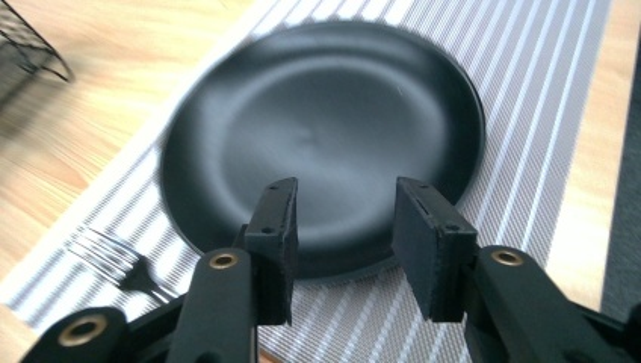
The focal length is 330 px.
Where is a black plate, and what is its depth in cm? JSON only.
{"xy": [337, 106], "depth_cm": 24.5}
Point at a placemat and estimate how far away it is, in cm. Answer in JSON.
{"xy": [523, 43], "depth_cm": 25.6}
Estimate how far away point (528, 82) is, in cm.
23.7
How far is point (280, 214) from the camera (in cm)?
8.3
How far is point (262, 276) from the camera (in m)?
0.07
